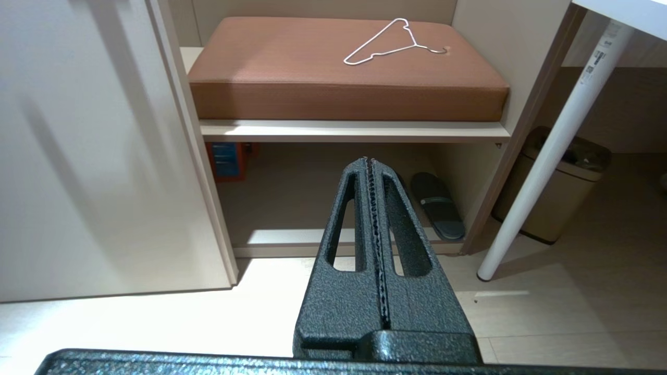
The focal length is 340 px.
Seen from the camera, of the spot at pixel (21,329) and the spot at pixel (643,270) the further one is the spot at pixel (643,270).
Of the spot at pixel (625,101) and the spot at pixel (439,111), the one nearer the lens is the spot at pixel (439,111).
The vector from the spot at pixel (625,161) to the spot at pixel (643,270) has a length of sixty-one centimetres.
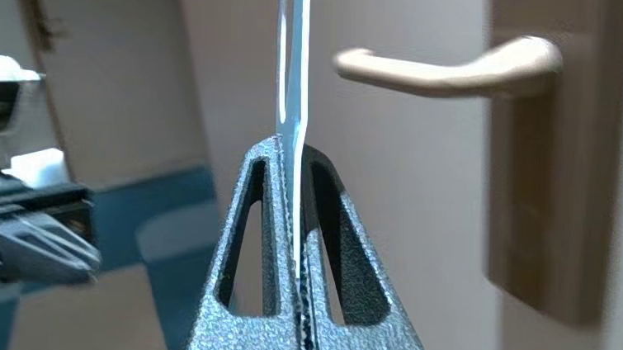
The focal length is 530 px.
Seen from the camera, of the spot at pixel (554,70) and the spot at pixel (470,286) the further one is the spot at pixel (470,286).
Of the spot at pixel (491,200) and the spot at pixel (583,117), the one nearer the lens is the spot at pixel (583,117).
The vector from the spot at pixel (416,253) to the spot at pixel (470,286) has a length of six centimetres.
